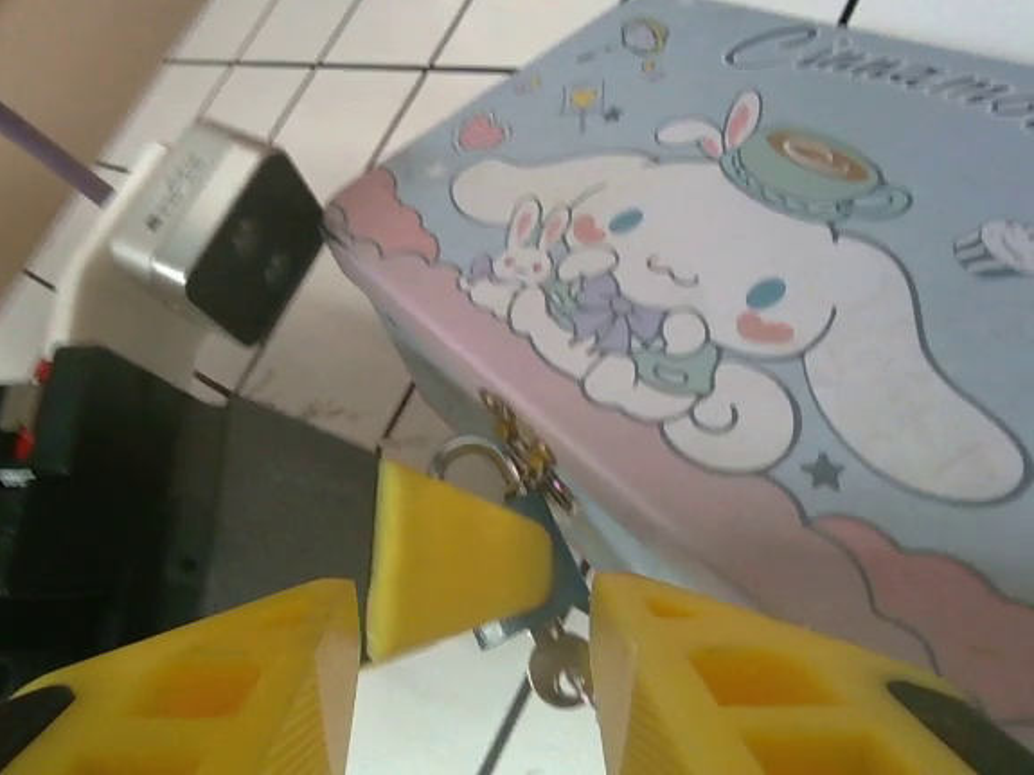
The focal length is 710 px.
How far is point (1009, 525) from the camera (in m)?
0.09
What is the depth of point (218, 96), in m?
0.49
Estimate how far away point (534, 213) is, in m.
0.16
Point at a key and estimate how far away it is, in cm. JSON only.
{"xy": [560, 659], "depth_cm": 13.9}
